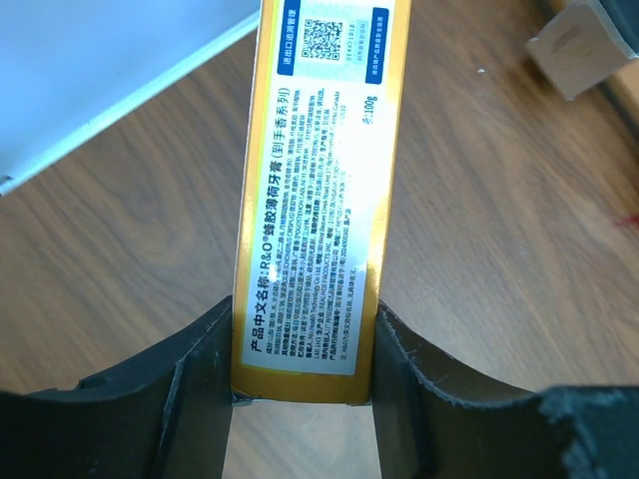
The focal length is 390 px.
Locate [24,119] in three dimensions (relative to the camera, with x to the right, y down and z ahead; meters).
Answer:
(-0.175, -0.072, 0.223)

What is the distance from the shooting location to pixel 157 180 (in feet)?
0.787

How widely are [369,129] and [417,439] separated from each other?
0.282ft

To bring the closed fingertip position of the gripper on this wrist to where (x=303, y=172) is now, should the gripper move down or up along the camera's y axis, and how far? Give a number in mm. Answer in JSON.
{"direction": "up", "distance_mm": 45}

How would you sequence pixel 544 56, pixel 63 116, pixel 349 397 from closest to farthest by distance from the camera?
pixel 349 397 → pixel 544 56 → pixel 63 116

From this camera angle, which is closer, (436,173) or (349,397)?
(349,397)

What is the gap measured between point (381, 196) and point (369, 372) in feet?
0.163

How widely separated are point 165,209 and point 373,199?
0.169 meters

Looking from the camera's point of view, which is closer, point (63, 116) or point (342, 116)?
point (342, 116)

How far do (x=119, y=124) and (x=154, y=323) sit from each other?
12.6cm

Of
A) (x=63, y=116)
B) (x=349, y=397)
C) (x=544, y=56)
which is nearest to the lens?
(x=349, y=397)

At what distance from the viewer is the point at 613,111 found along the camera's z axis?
245 mm

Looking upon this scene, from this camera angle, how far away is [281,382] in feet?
0.365

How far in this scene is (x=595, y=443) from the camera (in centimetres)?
3.0

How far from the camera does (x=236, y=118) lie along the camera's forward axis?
0.241 metres

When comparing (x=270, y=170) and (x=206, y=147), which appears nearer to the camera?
(x=270, y=170)

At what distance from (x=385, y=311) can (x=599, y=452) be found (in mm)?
95

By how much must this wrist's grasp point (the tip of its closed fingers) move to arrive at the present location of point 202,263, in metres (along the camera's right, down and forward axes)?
(-0.068, -0.011, 0.092)

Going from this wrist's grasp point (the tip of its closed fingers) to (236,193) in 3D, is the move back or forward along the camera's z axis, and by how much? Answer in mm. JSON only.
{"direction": "forward", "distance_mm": 92}

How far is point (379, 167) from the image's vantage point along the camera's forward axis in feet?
0.375

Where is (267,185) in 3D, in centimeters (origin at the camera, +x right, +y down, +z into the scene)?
(-1.7, -1.7, 11.2)

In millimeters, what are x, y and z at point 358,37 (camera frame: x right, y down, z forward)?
(10, -60, 113)

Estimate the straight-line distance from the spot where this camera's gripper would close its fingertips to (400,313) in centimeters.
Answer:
11.0

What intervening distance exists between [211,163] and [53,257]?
0.114m

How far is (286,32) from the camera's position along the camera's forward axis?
112mm

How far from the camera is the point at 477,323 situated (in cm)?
24.3

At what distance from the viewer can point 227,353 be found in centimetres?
10.5
